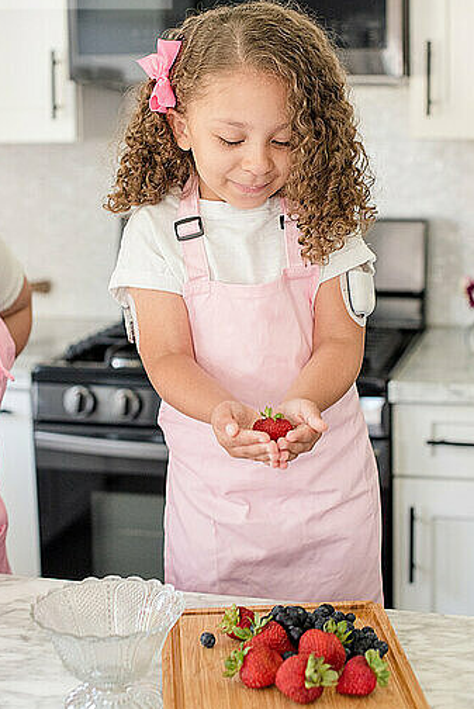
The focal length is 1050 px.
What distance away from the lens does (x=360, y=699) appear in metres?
1.01

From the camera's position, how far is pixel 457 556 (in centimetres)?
238

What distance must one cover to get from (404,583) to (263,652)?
1448 mm

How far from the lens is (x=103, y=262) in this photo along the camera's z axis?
122 inches

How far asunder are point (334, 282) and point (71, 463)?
3.90 ft

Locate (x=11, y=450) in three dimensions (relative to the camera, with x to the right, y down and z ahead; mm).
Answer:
(-549, 235, 2574)

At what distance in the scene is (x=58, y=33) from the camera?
2608mm

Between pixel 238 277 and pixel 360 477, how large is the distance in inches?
14.1

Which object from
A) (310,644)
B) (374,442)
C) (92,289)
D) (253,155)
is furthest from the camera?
(92,289)

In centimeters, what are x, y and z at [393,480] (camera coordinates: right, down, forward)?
(35, 28, 237)

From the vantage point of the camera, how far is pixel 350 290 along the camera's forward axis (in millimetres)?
1530

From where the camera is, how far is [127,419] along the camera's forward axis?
2461 millimetres

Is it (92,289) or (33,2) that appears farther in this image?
(92,289)

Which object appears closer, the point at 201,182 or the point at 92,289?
the point at 201,182

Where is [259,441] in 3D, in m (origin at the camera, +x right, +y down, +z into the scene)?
(0.03, 0.10, 1.21)

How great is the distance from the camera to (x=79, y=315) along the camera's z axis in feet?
10.3

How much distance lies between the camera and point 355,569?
5.19ft

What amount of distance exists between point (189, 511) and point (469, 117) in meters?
1.31

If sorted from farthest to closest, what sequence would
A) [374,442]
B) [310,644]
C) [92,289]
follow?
[92,289] > [374,442] > [310,644]

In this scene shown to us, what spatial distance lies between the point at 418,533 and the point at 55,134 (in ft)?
4.38

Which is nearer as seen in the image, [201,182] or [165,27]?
[201,182]

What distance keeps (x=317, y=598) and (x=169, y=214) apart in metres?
0.61

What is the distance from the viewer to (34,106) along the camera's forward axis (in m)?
2.67
